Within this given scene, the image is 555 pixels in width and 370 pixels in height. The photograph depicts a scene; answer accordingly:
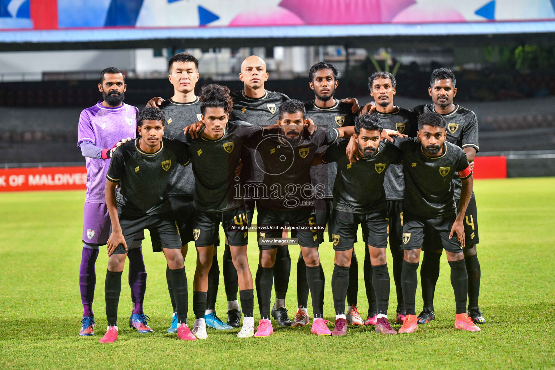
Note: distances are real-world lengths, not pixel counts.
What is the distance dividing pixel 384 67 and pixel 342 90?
3576 millimetres

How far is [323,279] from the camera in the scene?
879 centimetres

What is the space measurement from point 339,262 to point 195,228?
3.85ft

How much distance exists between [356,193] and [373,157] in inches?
12.5

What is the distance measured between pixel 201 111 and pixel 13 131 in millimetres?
48208

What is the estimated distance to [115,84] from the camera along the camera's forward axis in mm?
9297

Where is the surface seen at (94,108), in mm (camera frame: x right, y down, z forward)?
(-1585, -664, 9414)

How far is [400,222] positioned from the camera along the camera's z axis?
905 centimetres

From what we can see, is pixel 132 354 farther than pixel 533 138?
No

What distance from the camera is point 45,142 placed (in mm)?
53312

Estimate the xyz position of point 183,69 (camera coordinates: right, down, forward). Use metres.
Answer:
(-0.78, -0.96, 8.98)

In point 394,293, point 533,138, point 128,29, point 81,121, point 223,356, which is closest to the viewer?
point 223,356

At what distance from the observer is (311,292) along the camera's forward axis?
848 centimetres

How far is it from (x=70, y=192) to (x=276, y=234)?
27935 mm

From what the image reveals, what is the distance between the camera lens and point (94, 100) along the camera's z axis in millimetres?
56406

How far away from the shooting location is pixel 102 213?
912 centimetres

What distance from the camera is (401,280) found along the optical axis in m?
8.55

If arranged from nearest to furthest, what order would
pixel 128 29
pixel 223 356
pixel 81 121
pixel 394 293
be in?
pixel 223 356 → pixel 81 121 → pixel 394 293 → pixel 128 29

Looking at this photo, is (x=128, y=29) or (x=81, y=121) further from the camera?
(x=128, y=29)

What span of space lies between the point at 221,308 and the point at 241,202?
217 cm

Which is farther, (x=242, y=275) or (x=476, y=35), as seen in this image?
(x=476, y=35)

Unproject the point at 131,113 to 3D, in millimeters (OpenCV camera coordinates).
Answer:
(-1277, -620, 9516)

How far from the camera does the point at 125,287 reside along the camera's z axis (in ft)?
40.7
